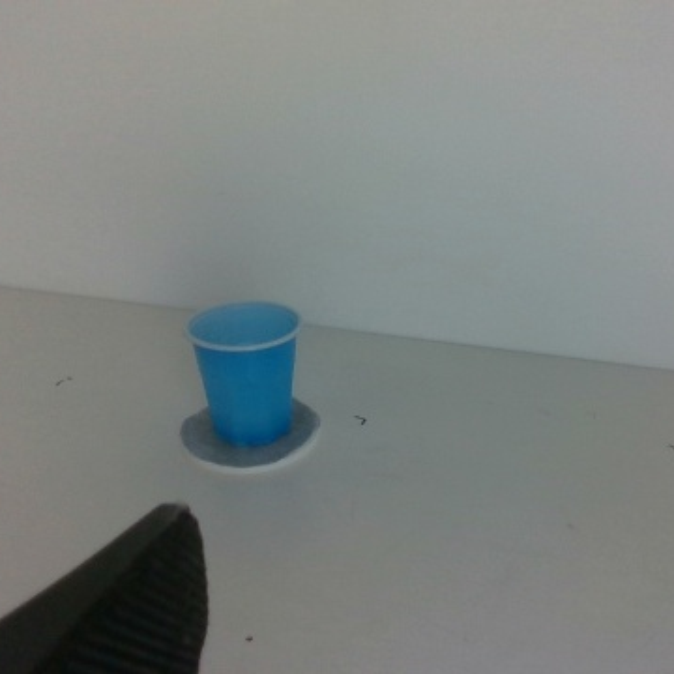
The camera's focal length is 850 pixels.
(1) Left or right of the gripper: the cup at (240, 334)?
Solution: left
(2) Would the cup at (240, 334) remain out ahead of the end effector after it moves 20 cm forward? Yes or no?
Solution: yes
